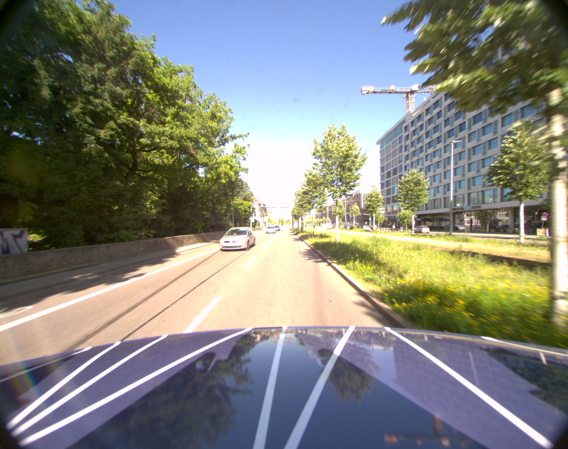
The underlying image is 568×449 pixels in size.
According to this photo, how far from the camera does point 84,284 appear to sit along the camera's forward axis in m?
6.24

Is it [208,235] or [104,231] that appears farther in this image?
[208,235]

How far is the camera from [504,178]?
12.0m

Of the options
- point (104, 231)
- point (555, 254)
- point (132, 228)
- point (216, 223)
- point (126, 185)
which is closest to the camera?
point (555, 254)

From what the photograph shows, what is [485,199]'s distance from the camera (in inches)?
1398

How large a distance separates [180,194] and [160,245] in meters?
7.29

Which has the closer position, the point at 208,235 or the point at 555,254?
the point at 555,254

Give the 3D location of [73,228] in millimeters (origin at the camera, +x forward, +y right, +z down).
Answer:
(7919, -8397, 86)

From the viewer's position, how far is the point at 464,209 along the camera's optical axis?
38.8 meters

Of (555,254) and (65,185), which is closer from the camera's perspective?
(555,254)

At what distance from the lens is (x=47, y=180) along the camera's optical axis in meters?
6.98

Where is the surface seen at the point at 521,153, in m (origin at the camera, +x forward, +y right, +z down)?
(11.16, 13.25, -4.09)

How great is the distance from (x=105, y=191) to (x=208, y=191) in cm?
1252

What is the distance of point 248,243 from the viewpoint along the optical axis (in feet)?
41.5

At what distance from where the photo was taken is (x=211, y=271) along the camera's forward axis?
7.47 meters

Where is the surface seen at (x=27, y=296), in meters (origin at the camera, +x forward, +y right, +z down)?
(5.00, -6.47, 1.75)

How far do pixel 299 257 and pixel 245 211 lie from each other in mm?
36193

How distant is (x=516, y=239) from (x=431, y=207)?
167 ft

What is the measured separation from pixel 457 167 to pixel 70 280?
184 feet

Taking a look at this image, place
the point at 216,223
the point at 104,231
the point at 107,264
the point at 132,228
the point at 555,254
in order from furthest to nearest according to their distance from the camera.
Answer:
1. the point at 216,223
2. the point at 132,228
3. the point at 104,231
4. the point at 107,264
5. the point at 555,254

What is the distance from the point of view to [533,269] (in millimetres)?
6073

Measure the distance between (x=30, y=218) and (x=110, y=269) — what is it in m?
2.83

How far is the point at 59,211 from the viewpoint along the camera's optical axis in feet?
23.5
